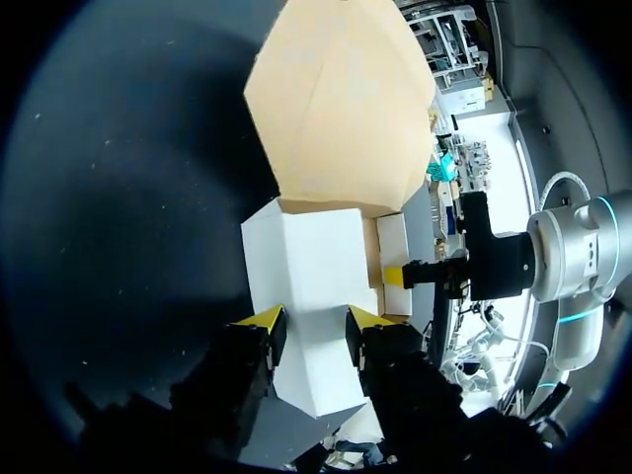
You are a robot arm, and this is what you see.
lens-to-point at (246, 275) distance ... 12.5 centimetres
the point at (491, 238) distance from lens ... 15.0 centimetres
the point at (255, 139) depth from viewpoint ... 13.7 centimetres
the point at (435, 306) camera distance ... 104.9 centimetres
